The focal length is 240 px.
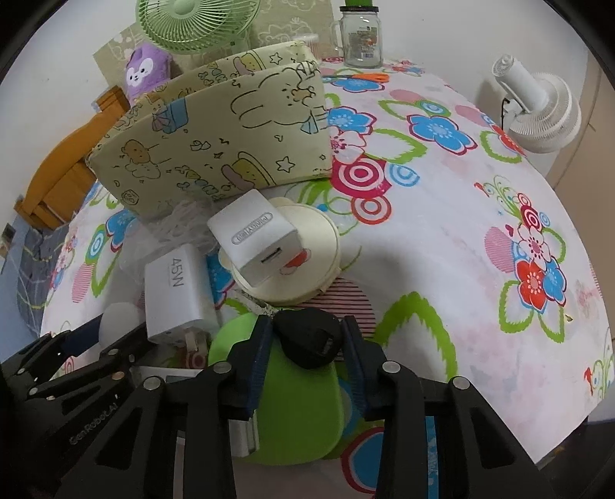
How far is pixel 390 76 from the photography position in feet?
0.968

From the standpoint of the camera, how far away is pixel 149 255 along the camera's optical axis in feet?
0.529

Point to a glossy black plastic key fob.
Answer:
[309, 338]

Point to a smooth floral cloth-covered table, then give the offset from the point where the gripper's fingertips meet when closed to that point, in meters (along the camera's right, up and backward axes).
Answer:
(461, 238), offset (0.108, 0.054, -0.010)

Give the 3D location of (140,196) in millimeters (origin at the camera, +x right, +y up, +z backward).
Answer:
(-146, 59, -167)

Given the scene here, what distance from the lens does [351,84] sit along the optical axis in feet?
0.936

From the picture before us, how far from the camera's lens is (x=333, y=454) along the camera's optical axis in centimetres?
9.5

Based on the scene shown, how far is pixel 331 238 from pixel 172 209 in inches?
5.90

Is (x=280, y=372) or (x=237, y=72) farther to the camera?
(x=237, y=72)

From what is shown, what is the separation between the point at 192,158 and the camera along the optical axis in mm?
145

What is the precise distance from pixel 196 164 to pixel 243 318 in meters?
0.115

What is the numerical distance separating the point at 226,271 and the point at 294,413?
0.103 metres

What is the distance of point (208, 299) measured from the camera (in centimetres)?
13.9

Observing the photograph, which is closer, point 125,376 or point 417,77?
point 125,376

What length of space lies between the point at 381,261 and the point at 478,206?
0.333 ft

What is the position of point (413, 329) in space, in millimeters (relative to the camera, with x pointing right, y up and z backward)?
(61, -38, -120)

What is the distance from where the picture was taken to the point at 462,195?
0.156 m

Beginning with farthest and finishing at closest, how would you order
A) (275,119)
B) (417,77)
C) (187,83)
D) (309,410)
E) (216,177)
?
1. (417,77)
2. (187,83)
3. (216,177)
4. (275,119)
5. (309,410)

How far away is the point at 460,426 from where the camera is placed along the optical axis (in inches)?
1.73
